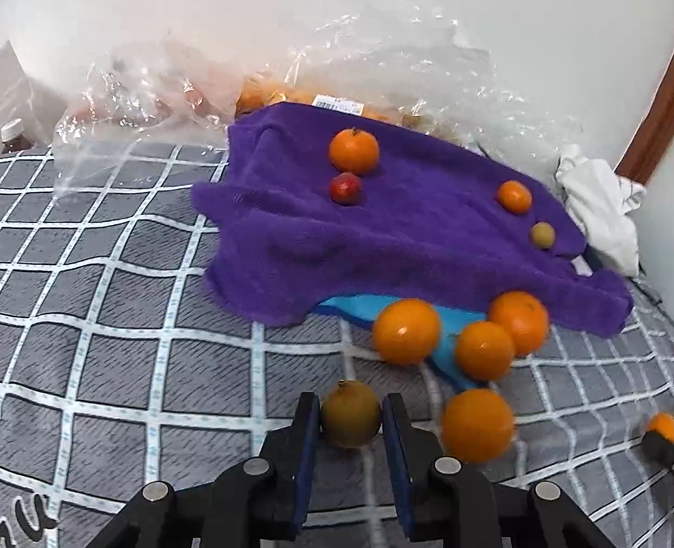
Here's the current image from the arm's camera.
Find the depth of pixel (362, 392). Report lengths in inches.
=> 4.5 inches or so.
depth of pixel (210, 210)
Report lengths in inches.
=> It's 5.9 inches away.
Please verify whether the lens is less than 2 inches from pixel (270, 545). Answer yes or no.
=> No
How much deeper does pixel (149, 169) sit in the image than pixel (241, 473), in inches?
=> That's about 6.1 inches.
